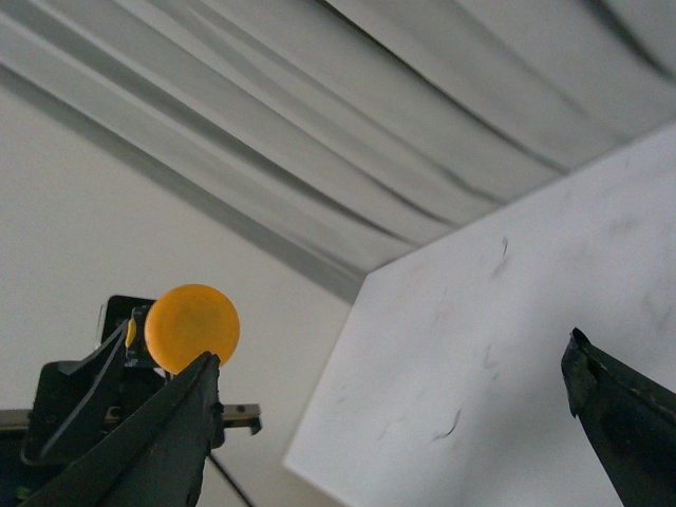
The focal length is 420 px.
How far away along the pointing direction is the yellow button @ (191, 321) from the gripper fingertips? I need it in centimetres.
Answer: Approx. 7 centimetres
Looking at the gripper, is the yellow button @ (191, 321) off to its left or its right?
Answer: Left
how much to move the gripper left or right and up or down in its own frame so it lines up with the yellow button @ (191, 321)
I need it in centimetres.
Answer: Left by 8 centimetres; down by 5 centimetres
